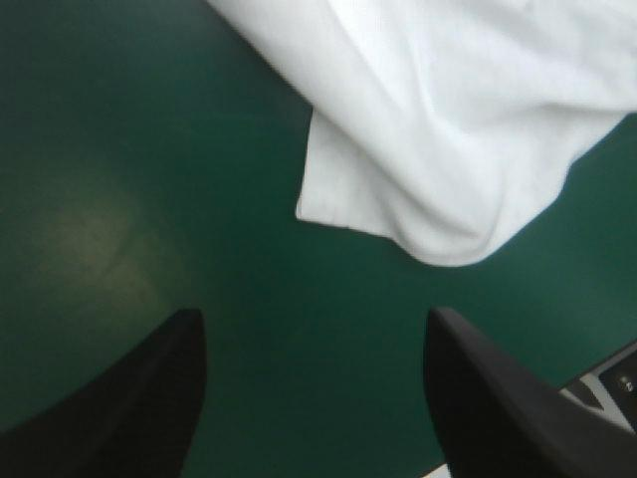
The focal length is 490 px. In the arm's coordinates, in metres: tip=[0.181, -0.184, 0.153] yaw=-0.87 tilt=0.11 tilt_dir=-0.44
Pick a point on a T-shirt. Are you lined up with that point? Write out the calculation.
T-shirt: pixel (459, 109)
Spot straight below the gripper: (298, 234)
Error right in the picture: about 0.061 m
Error up in the picture: about 0.046 m
Picture right, in the arm's axes = (cos(yaw), sin(yaw)) = (cos(-0.87), sin(-0.87)) = (0.645, -0.764)
Picture up, in the arm's axes = (-sin(yaw), cos(yaw)) = (0.764, 0.645)
Move = error right * picture right + error up * picture up = 0.061 * (0.645, -0.764) + 0.046 * (0.764, 0.645) = (0.074, -0.017) m
Target = tip + move = (0.181, -0.184) + (0.074, -0.017) = (0.255, -0.201) m
Length of the move = sqrt(0.074^2 + (-0.017)^2) = 0.076 m
Lined up (within 0.02 m)? 0.076 >= 0.02, so no
